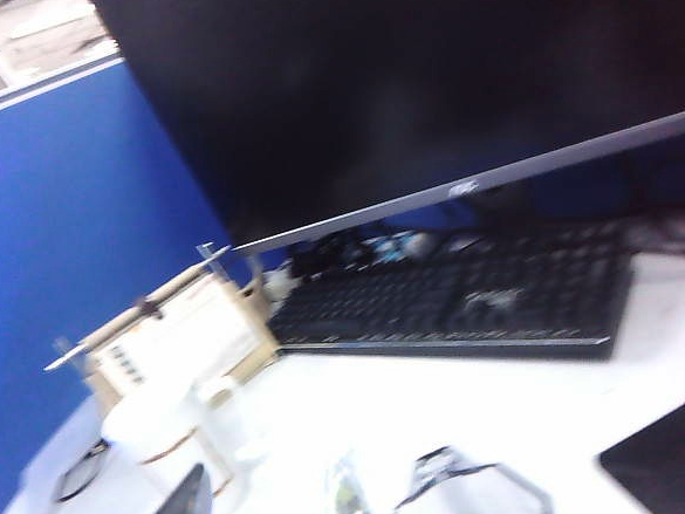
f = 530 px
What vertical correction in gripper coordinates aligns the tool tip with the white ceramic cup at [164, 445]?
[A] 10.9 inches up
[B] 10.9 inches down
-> B
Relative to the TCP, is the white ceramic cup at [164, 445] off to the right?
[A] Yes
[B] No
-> B
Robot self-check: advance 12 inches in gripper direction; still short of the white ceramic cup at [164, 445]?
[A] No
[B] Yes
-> A
